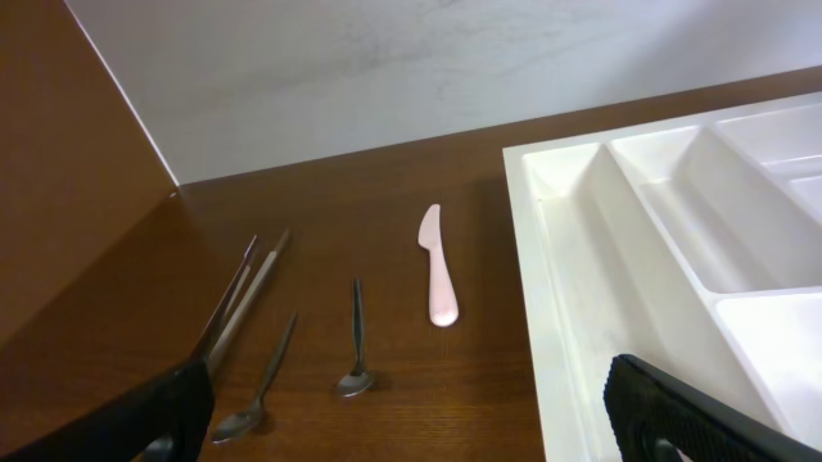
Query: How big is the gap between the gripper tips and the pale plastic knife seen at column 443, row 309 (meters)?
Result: Roughly 0.223 metres
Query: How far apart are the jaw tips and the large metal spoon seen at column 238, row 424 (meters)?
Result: Roughly 0.240 metres
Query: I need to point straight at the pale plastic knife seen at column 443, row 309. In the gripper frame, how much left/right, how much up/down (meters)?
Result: Right: 0.024 metres; down: 0.120 metres
